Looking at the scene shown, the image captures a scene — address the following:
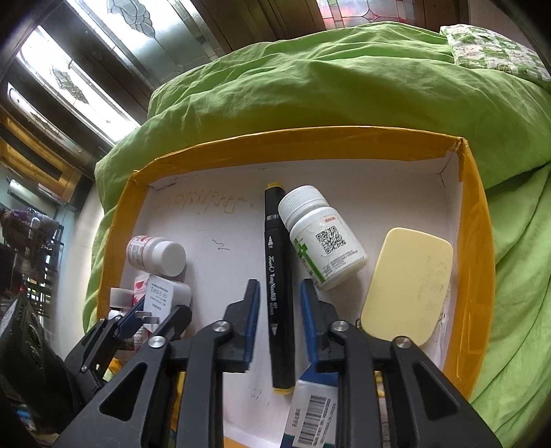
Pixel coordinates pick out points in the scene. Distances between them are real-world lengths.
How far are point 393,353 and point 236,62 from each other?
404mm

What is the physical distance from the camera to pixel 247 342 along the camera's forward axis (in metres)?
0.07

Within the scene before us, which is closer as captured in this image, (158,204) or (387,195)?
(387,195)

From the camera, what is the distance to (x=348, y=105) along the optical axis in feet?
0.40

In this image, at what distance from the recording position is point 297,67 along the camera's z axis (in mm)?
128

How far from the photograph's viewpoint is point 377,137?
0.11 meters

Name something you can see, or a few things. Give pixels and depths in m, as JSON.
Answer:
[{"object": "pale yellow flat case", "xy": [406, 283], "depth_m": 0.094}, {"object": "green-labelled white bottle", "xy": [320, 238], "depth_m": 0.110}, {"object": "black marker", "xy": [279, 283], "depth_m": 0.125}]

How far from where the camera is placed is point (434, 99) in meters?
0.09

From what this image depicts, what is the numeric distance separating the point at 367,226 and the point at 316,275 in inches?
1.98

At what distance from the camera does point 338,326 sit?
7.7 centimetres

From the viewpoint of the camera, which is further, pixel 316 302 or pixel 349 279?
pixel 349 279

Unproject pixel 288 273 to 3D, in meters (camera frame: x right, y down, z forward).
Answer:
(0.007, 0.025, 0.129)

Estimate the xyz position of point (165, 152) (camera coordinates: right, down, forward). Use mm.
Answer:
(-130, -94, 210)

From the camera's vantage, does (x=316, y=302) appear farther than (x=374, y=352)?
Yes

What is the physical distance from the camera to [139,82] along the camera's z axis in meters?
0.72

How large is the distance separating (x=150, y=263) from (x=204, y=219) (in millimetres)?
62

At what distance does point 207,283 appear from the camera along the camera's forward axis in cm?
16.2
